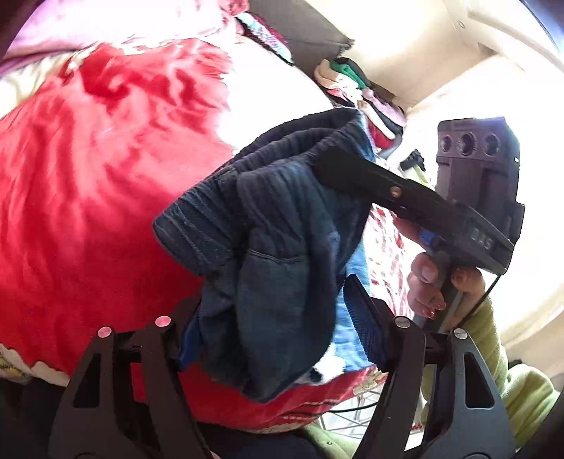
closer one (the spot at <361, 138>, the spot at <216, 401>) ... the spot at <361, 138>
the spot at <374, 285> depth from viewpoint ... 330 mm
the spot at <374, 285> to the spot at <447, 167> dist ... 242 mm
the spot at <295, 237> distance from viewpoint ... 89 mm
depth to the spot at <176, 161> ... 185 mm
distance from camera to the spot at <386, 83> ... 1933 mm
